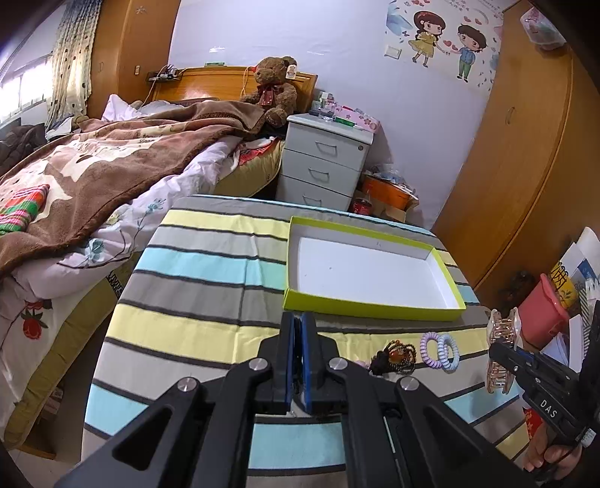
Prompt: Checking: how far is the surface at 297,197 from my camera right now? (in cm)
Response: Approximately 117.2 centimetres.

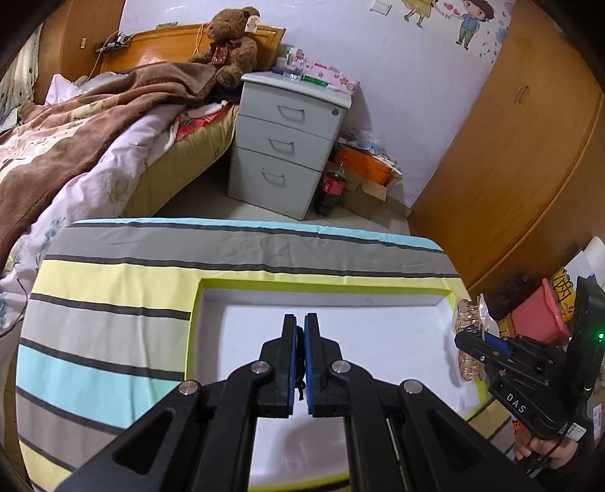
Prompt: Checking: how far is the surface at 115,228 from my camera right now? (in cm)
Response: Approximately 20.1 centimetres.

